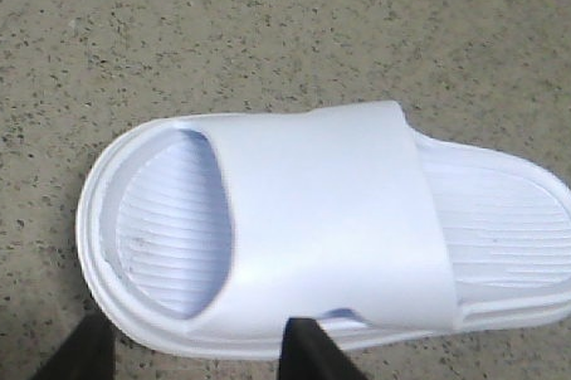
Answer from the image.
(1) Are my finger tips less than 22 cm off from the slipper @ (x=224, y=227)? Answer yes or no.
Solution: Yes
